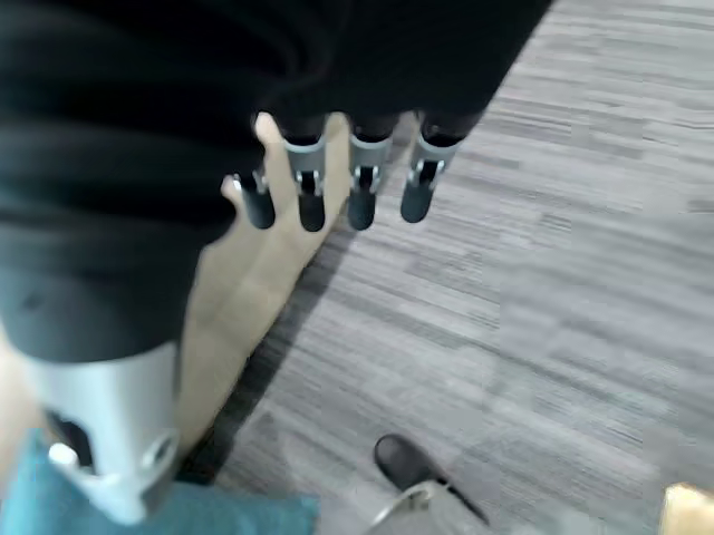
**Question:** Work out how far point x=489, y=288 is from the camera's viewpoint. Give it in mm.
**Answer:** 660 millimeters.

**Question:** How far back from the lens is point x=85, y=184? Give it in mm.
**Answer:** Maybe 50 millimeters.

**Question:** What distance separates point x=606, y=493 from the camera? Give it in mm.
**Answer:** Around 493 millimeters.

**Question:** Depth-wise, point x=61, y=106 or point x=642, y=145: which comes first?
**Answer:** Closer: point x=61, y=106

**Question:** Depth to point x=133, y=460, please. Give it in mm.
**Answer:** Looks like 68 millimeters.

